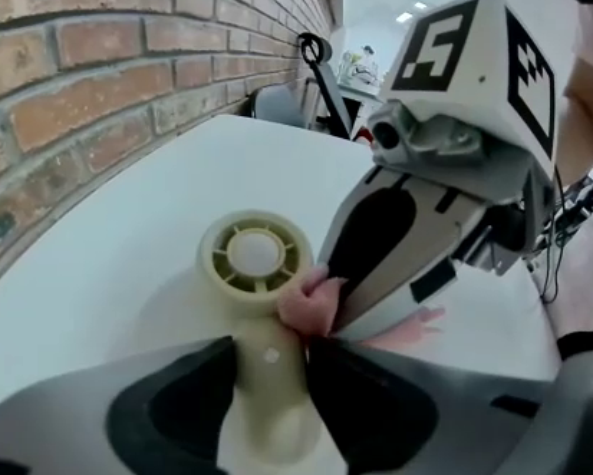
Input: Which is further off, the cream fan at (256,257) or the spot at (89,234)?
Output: That's the spot at (89,234).
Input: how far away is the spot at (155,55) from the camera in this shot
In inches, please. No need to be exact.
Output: Depth: 8 inches.
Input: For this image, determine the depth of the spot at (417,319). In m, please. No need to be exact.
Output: It's roughly 0.13 meters from the lens.
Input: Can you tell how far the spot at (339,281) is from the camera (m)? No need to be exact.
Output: I'd say 0.12 meters.
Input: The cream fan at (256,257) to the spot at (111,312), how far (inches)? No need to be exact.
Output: It's about 4 inches.
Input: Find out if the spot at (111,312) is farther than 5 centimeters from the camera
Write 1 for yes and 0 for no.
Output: 1
